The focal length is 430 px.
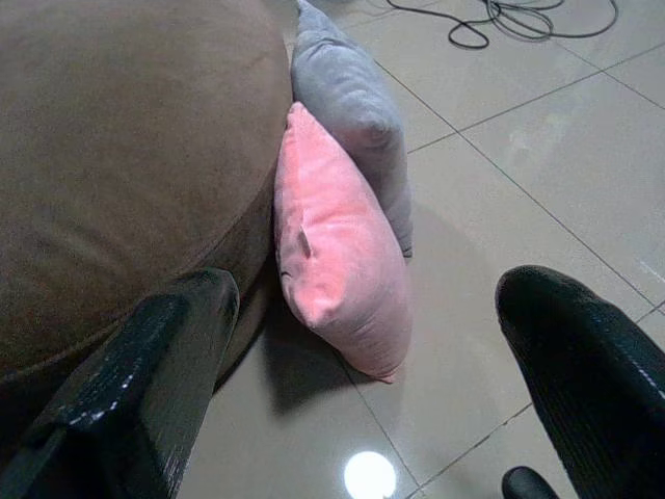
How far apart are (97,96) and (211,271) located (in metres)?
0.43

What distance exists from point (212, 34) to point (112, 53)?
0.393 feet

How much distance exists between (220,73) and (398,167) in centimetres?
27.5

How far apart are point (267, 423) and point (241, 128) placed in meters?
0.44

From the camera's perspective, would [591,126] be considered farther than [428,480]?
Yes

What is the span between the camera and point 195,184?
1.331ft

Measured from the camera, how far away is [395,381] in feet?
2.24

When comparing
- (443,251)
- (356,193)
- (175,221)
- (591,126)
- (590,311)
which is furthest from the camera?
(591,126)

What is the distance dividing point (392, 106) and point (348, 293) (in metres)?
0.26

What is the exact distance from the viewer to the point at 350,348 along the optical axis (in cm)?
54.8

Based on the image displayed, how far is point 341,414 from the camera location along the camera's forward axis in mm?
653

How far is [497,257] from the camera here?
2.715ft

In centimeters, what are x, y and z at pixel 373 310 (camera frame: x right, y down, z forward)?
(4.2, 6.7, 47.0)

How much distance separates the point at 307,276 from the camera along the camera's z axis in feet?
1.35

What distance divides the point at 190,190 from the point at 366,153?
23.6 centimetres

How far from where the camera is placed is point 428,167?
3.128 feet

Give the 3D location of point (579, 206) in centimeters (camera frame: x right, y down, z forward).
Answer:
(52.6, -9.4, 90.8)

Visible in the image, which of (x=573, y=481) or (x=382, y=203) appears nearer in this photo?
(x=573, y=481)

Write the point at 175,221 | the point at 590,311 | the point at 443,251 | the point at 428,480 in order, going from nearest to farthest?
the point at 590,311
the point at 175,221
the point at 428,480
the point at 443,251

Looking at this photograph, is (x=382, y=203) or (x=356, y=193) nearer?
(x=356, y=193)

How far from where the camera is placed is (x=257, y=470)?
0.60m

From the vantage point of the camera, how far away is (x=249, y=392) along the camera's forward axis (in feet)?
2.18

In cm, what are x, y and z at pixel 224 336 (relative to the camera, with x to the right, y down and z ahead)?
(-2.6, 2.0, 9.9)
